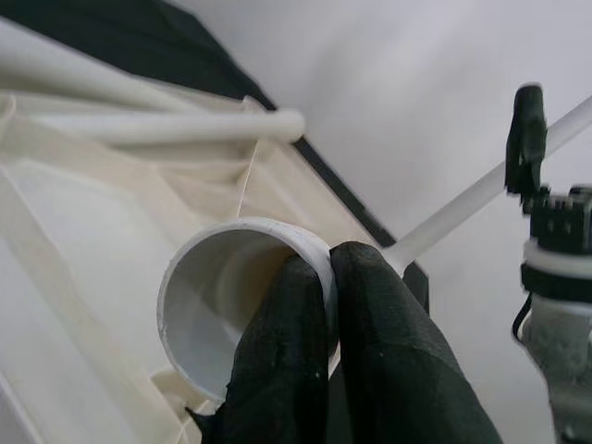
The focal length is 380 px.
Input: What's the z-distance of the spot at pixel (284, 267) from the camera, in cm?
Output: It's about 8.3 cm away.
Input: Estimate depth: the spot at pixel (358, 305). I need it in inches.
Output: That's 2.7 in.
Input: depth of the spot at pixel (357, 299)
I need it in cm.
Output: 7.0 cm or so.
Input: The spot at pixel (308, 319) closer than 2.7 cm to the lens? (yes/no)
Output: no
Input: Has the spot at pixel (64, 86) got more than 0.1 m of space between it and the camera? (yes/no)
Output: yes
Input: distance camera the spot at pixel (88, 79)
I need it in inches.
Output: Around 10.1 in.
